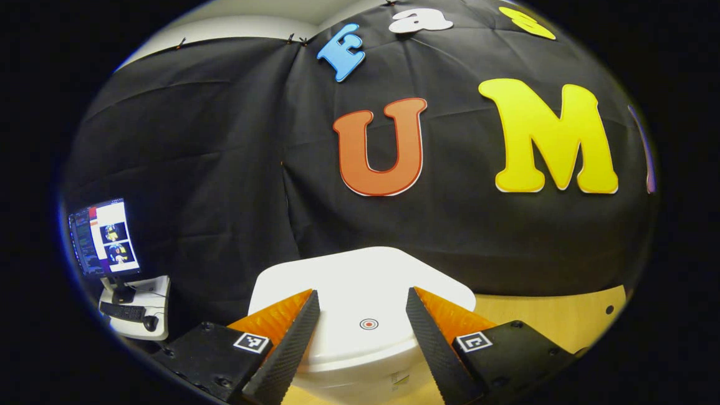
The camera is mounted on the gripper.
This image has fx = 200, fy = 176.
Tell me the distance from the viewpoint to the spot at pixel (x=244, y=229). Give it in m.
The depth is 0.682 m.
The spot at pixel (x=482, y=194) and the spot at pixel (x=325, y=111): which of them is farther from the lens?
I'd go with the spot at pixel (x=325, y=111).
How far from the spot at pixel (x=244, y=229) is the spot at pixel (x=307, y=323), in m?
They're about 0.716 m apart.
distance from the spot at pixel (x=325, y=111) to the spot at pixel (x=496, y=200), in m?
My estimate is 0.607 m.
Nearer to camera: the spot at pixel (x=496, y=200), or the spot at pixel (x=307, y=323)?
The spot at pixel (x=307, y=323) is closest.
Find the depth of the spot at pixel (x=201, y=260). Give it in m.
Approximately 0.600 m.
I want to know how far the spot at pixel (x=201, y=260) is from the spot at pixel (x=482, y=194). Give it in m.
About 0.989 m, straight-line.
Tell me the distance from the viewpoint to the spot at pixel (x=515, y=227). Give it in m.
Close to 0.318 m.
